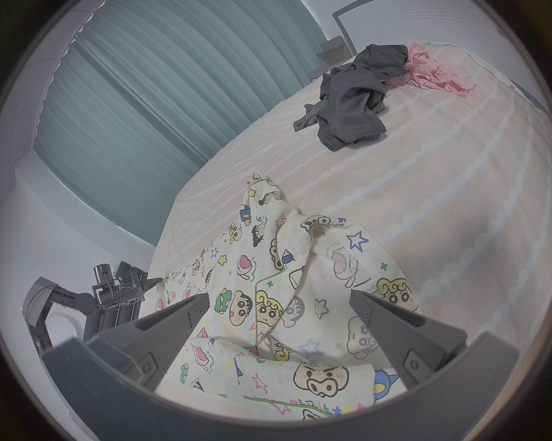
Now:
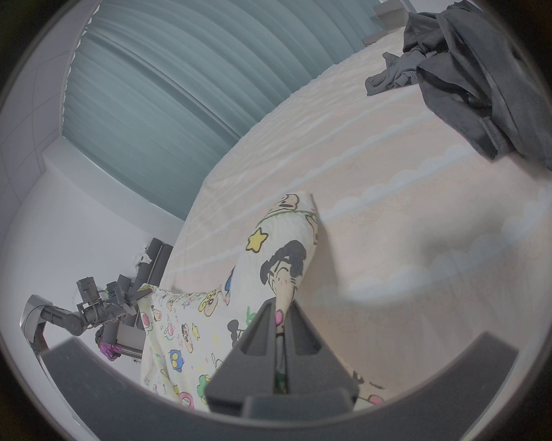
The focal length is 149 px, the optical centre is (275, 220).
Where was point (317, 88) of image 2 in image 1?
[269, 122]
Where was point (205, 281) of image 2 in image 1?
[205, 244]
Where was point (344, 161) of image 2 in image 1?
[278, 167]
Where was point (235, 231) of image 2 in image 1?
[223, 211]
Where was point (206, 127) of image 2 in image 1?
[175, 150]
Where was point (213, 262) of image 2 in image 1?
[209, 232]
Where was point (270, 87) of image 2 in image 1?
[232, 117]
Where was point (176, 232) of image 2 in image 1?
[143, 254]
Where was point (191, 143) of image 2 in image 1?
[161, 165]
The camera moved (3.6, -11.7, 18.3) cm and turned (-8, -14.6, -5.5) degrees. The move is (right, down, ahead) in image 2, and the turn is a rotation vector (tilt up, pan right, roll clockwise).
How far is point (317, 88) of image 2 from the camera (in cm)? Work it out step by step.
In image 1: (269, 122)
Lens distortion: too large to triangulate
Depth by eye ≈ 42.8 cm
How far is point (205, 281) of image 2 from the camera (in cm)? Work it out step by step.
In image 1: (205, 244)
Lens distortion: too large to triangulate
Depth by eye ≈ 24.5 cm
